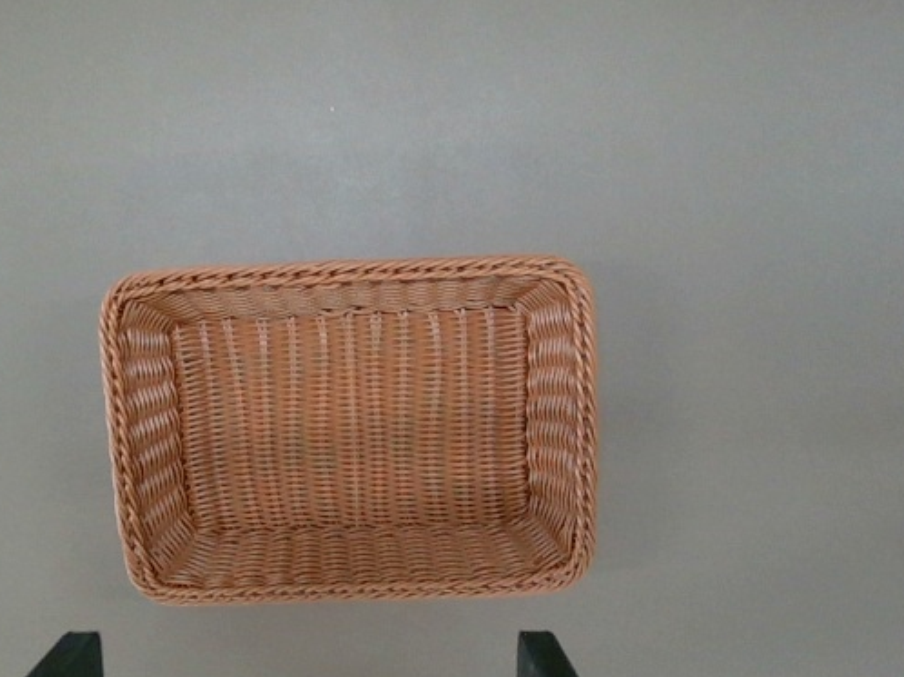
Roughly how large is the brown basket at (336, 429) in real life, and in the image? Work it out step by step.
Real span ≈ 33.9 cm
Edge pixels: (110, 437), (595, 423)
Span in pixels = √((595 − 110)² + (437 − 423)²) = 485 px
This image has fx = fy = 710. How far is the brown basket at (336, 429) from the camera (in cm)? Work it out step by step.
Distance from the camera = focal length × real span ÷ span in pixels = 710 × 33.9 ÷ 485 = 49.6 cm
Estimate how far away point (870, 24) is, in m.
0.509
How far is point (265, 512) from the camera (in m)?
0.562
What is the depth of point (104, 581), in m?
0.572
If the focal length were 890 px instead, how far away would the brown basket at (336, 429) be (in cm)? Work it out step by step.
Distance from the camera = focal length × real span ÷ span in pixels = 890 × 33.9 ÷ 485 = 62.2 cm
